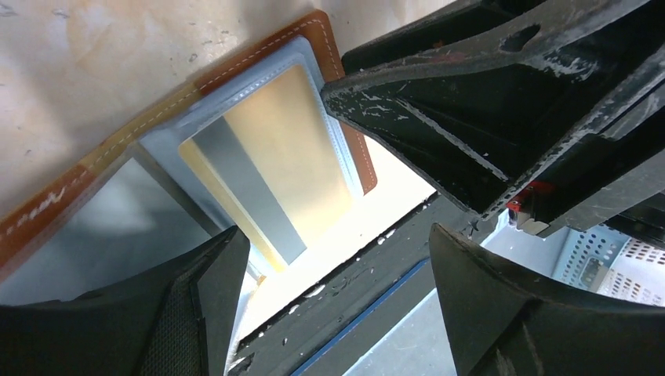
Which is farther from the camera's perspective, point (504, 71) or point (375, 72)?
point (375, 72)

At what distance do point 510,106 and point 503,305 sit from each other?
5.9cm

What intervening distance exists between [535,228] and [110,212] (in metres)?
0.144

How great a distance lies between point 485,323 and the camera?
9.2cm

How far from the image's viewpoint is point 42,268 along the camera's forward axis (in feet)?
0.347

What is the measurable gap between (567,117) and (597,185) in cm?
2.2

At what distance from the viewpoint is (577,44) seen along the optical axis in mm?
74

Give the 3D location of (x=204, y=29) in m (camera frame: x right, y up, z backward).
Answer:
(-0.045, 0.054, -0.113)

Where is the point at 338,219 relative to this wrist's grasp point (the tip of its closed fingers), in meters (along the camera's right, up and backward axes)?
(0.000, 0.002, -0.041)

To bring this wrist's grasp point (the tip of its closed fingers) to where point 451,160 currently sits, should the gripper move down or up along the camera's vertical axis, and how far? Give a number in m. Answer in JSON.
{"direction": "up", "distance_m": 0.030}

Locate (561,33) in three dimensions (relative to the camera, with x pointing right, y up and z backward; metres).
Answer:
(0.047, 0.033, -0.071)

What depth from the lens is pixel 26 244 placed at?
0.338 ft

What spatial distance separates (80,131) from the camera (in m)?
0.104

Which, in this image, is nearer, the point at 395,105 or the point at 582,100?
the point at 582,100

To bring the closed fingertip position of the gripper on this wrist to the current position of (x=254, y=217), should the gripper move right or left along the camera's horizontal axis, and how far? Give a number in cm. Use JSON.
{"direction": "left", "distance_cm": 3.6}

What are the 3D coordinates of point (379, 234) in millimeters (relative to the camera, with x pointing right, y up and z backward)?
(29, -33, -241)

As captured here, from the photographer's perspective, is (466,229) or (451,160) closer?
(451,160)

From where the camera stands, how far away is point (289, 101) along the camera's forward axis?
132 mm

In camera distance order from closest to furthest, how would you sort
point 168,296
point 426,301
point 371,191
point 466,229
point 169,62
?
point 168,296, point 169,62, point 371,191, point 466,229, point 426,301

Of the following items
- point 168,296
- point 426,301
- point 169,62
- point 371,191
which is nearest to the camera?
point 168,296

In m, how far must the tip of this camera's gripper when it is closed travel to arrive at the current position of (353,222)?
0.066

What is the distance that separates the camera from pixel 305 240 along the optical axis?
17.6cm

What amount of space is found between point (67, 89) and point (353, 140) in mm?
116

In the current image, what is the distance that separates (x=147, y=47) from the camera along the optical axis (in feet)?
0.347

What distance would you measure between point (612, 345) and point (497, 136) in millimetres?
75

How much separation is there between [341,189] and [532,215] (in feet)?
0.297

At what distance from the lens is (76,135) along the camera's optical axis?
104 millimetres
